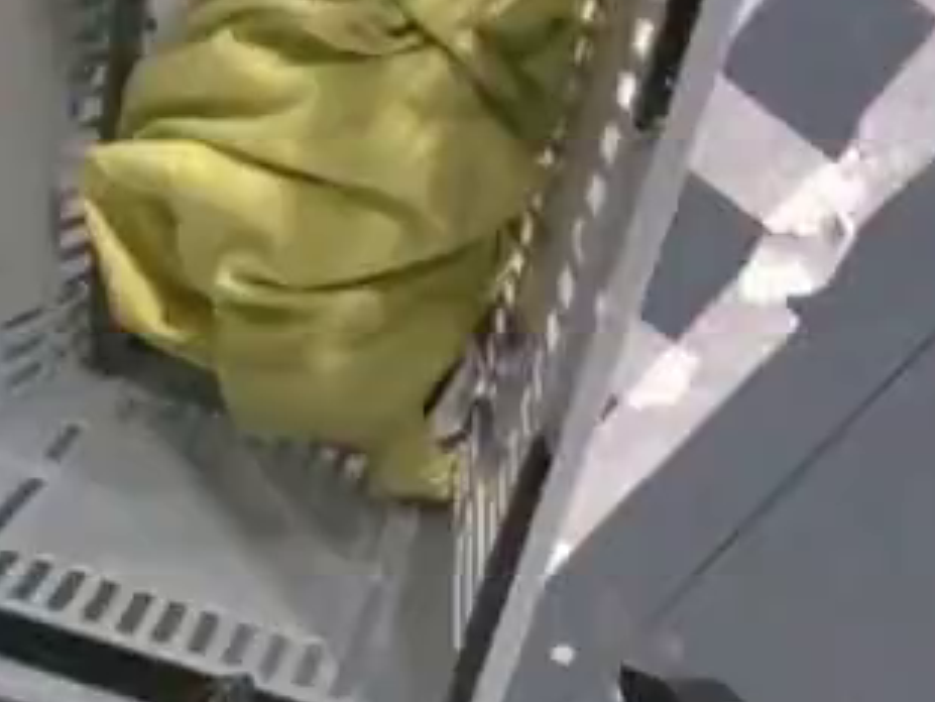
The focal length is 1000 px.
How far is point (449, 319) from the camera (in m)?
0.45
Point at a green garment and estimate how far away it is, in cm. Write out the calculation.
Pixel: (328, 158)
Edge pixels: (129, 84), (531, 206)
Apparent span = √((531 - 129)² + (206 - 84)²) = 420 px
True span ≈ 18.2 cm
Distance = focal length × true span / apparent span = 1000 × 18.2 / 420 = 43.3 cm
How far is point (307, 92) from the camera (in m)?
0.40
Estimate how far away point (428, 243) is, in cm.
41.8
